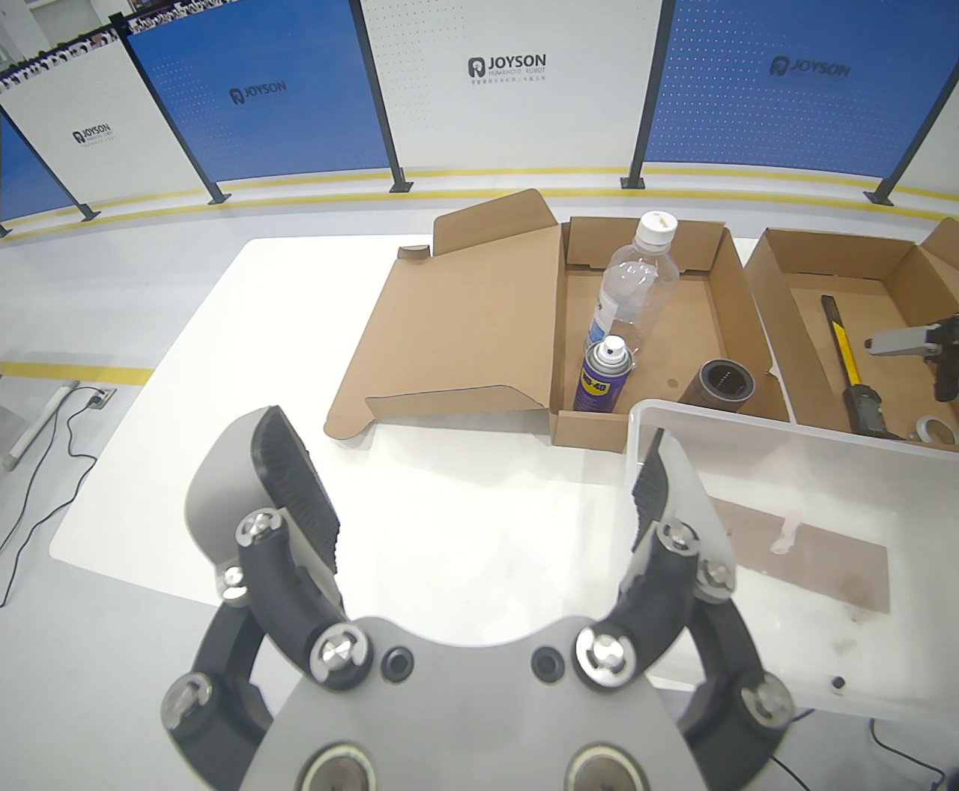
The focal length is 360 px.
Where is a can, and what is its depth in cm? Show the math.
Position in the image: (603, 374)
Edges: (581, 369), (627, 380)
Size in the image = √((627 - 581)² + (380 - 369)²) = 47 px
True size ≈ 4.1 cm
Depth = focal length × true size / size in the image = 360 × 4.1 / 47 = 31.4 cm
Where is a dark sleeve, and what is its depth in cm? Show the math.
Position in the image: (723, 382)
Edges: (692, 379), (754, 390)
Size in the image = √((754 - 692)² + (390 - 379)²) = 63 px
True size ≈ 5.5 cm
Depth = focal length × true size / size in the image = 360 × 5.5 / 63 = 31.4 cm
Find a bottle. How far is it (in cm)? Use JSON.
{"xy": [633, 285], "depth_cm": 31.4}
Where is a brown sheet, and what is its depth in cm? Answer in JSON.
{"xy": [809, 555], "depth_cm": 30.7}
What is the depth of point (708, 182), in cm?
199.3
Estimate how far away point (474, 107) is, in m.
1.94
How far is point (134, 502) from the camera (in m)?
0.41
